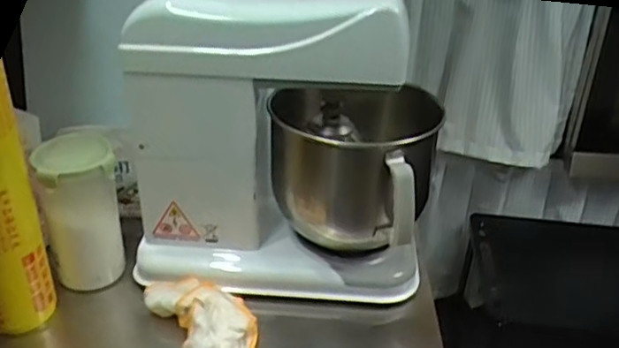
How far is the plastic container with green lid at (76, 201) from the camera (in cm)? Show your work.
Endpoints: (66, 133), (103, 288)
True size ≈ 22.4 cm
Apparent size = √((103 - 66)² + (288 - 133)²) = 159 px
Focal length ≈ 620 px
Distance from the camera = focal length · true size / apparent size = 620 · 22.4 / 159 = 87.3 cm
